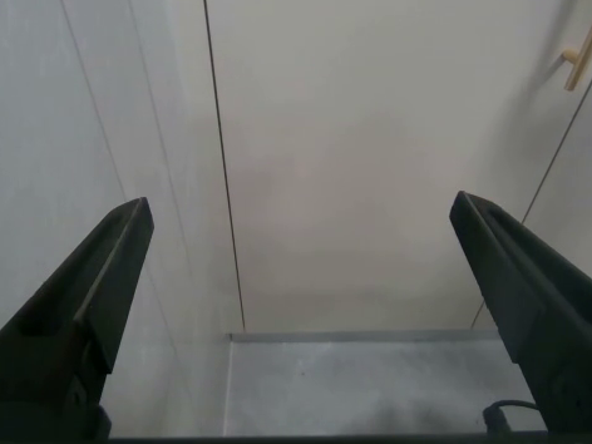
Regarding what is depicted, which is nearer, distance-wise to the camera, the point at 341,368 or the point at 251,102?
the point at 251,102

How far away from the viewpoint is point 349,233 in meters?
0.578

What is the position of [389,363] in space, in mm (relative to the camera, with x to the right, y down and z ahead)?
(174, 265, 772)

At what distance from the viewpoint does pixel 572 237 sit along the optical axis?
1.951ft

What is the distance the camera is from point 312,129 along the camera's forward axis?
1.521ft

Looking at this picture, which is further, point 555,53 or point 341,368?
point 341,368

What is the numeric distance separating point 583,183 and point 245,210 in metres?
0.428

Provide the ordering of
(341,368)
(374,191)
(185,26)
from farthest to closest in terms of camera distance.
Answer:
(341,368), (374,191), (185,26)

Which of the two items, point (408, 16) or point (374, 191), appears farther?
point (374, 191)

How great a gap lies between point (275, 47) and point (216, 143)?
12.9 cm

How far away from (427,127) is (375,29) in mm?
129

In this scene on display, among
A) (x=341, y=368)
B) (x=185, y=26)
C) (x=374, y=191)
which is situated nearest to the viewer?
(x=185, y=26)

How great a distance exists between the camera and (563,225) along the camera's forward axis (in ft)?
1.893

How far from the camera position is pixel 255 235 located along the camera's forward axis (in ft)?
1.874

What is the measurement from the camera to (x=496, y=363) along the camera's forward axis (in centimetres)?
78.1

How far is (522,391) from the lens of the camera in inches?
29.66

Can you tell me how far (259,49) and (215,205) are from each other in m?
0.208

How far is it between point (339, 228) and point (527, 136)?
0.817ft

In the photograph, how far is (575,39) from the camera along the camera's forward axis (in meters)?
0.406

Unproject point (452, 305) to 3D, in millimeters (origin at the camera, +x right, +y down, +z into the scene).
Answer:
(256, 138, 686)

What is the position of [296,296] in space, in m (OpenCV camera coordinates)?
(0.000, 0.121, 0.666)

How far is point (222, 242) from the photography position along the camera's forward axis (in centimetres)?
57.6

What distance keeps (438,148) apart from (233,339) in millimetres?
503
